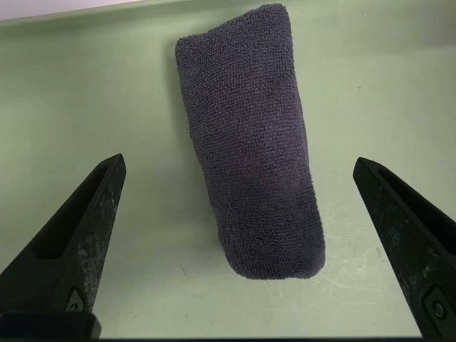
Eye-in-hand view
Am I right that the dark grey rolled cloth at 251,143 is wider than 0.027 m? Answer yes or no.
yes
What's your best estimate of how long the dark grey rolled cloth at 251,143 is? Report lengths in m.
0.115 m or so.
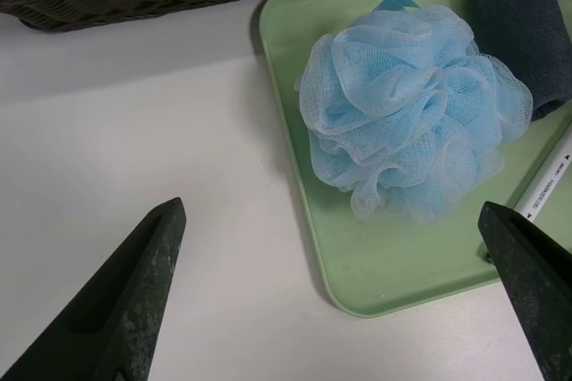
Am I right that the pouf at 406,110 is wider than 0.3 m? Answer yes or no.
no
